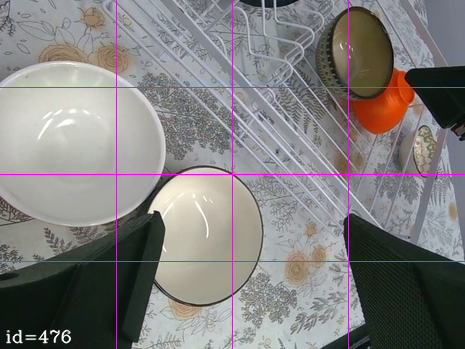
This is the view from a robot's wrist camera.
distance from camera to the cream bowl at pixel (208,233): 32.3 centimeters
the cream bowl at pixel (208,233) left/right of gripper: left
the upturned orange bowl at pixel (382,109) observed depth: 42.8 centimeters
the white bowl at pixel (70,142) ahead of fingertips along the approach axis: 10.4 centimeters
